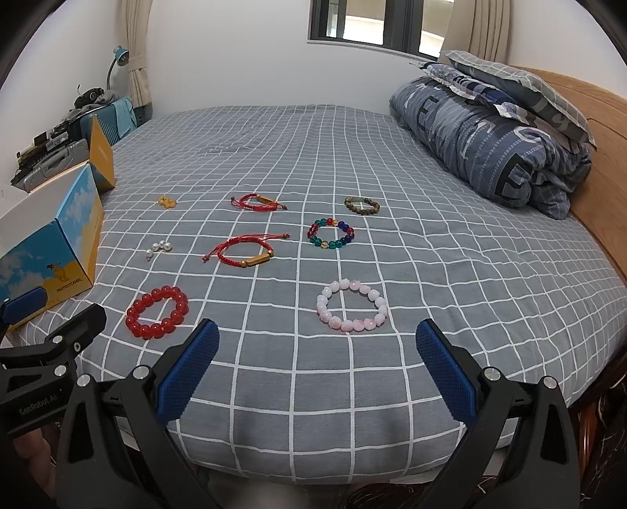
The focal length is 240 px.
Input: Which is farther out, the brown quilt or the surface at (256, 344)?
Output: Not in view
Input: What distance is the surface at (301, 421) from the camera at?
Output: Approximately 6.2 inches
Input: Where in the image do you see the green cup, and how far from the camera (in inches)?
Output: No green cup in this image
Input: From the camera's point of view, which is nearer: the surface at (231, 396) or the folded quilt?
Output: The surface at (231, 396)
